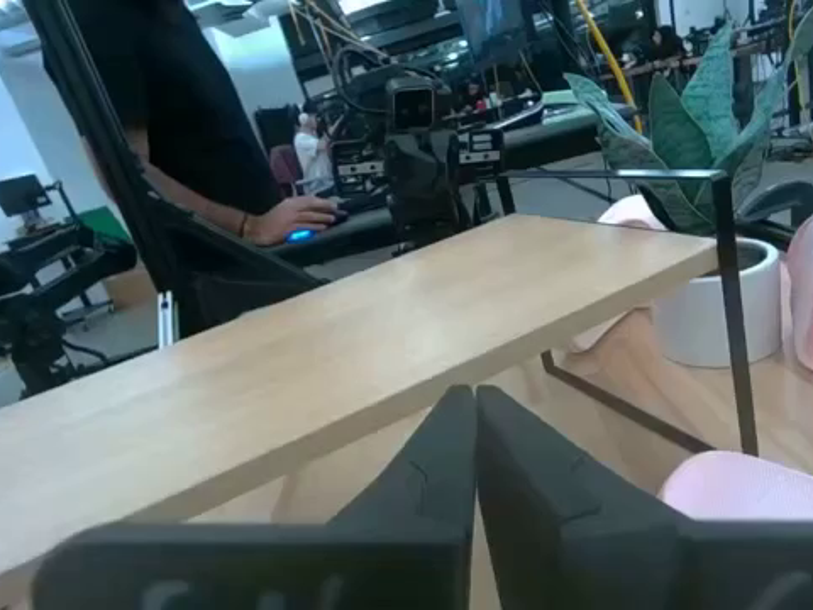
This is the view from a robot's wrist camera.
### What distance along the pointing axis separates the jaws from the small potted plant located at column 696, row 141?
The small potted plant located at column 696, row 141 is 322 millimeters ahead.

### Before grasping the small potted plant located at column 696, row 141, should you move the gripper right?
yes

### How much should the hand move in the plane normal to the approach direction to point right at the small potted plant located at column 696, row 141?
In the end effector's frame, pointing the fingers straight at the small potted plant located at column 696, row 141 calls for a shift of 185 millimeters right and 31 millimeters up.

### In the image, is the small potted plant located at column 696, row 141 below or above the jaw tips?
In the image, the small potted plant located at column 696, row 141 is above the jaw tips.

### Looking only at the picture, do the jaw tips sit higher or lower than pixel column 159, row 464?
The jaw tips are higher in the picture.

